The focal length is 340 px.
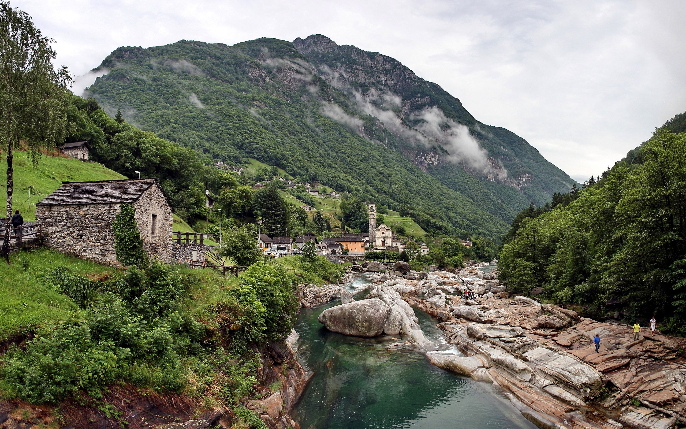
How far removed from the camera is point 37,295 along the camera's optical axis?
42.9 ft

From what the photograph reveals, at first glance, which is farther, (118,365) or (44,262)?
(44,262)

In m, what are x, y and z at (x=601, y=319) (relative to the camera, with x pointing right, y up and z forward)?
(24.02, -9.72, 31.88)

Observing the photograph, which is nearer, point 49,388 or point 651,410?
point 49,388

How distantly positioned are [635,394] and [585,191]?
3608 centimetres

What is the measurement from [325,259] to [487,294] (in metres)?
33.9

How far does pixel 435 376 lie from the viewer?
2594cm

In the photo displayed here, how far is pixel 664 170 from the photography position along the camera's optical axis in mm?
24391

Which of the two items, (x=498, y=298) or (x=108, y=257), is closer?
(x=108, y=257)

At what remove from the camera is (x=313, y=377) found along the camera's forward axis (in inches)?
960

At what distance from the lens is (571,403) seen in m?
20.3

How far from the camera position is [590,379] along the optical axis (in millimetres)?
21250

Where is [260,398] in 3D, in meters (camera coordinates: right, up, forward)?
(-3.99, -8.83, 16.48)

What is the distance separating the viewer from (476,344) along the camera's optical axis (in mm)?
30312

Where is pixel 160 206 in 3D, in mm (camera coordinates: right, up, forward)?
(-11562, 536, 21781)

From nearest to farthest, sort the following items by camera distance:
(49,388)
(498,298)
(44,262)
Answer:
(49,388) → (44,262) → (498,298)

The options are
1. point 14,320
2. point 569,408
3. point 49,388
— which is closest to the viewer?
point 49,388

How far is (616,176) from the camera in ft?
108

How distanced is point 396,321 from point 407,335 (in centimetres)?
176

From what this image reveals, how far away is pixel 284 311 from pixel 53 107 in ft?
56.1

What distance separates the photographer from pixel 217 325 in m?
16.7

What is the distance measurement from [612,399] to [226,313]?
22.7 meters

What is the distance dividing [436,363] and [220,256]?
22.8m
